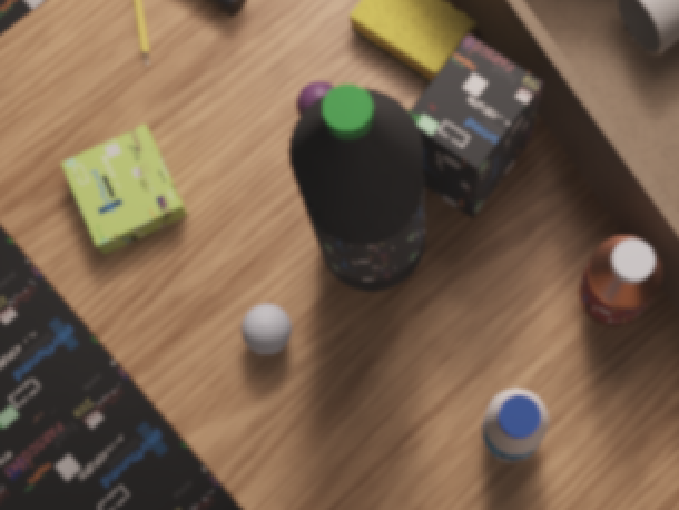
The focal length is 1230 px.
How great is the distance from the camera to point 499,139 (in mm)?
900

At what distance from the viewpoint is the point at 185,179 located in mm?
1053

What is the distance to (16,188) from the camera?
106.2 cm

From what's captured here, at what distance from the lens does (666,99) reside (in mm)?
1035

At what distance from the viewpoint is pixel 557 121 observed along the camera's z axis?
1003mm

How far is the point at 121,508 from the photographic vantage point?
1.716 m
